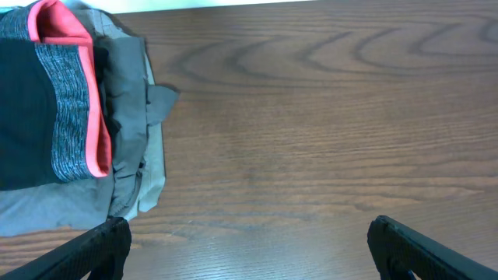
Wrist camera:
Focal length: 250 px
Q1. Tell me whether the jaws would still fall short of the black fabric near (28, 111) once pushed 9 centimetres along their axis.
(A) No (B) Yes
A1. B

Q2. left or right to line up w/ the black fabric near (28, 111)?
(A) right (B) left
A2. B

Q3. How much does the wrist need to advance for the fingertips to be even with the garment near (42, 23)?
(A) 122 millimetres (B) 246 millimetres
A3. B

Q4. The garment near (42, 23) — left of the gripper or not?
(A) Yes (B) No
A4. A

